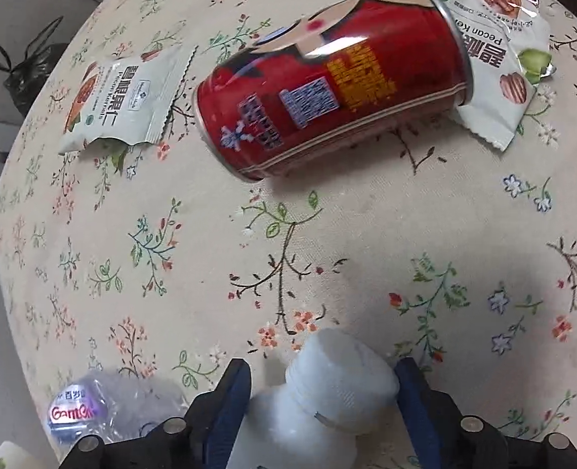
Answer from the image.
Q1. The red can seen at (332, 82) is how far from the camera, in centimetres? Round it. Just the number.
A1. 8

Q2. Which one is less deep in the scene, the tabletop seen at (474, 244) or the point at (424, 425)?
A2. point at (424, 425)

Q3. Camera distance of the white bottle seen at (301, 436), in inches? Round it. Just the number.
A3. 3

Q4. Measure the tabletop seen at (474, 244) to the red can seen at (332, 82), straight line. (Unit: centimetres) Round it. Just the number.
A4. 8

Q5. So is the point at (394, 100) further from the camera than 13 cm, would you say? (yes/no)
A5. No.

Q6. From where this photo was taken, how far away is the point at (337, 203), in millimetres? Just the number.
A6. 122

